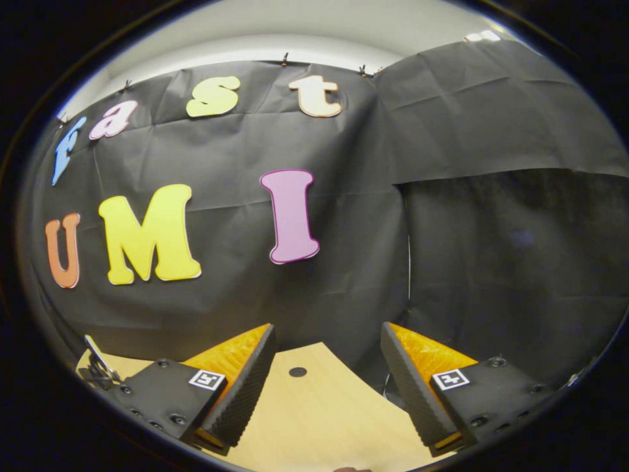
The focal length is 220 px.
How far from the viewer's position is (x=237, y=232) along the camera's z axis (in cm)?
60.6

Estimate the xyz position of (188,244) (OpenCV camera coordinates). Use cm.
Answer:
(-38.0, 2.5, 55.0)

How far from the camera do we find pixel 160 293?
497mm

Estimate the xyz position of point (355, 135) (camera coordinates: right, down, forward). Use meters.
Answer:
(0.158, -0.463, 0.750)

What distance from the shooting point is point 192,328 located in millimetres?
521

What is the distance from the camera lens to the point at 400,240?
0.788m

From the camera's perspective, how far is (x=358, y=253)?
734 mm

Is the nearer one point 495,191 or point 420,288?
point 495,191

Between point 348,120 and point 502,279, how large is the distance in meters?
0.879

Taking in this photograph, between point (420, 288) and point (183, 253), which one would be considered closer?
point (183, 253)

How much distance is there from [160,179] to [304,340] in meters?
0.787

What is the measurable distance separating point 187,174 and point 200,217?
0.172 m

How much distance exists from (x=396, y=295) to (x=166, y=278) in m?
0.835

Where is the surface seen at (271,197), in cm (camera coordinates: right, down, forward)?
(-13.4, -13.5, 63.4)

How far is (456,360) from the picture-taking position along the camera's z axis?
72 millimetres

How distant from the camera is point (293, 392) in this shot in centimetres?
39.2

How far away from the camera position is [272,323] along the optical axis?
2.042ft

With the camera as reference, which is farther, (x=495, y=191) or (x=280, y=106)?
(x=280, y=106)

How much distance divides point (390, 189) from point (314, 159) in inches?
13.19

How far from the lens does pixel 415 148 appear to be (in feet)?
2.229

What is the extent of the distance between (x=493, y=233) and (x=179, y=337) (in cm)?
107.0
